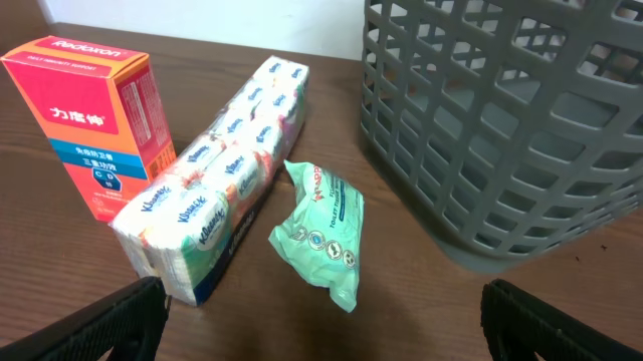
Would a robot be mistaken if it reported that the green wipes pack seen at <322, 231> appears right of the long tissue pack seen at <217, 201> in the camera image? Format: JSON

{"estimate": "no"}

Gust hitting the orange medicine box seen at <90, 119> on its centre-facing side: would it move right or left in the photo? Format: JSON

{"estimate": "left"}

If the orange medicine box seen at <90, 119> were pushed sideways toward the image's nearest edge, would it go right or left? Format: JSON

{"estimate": "left"}

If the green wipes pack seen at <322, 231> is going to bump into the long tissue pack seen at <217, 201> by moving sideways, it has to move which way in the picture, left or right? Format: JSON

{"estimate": "left"}

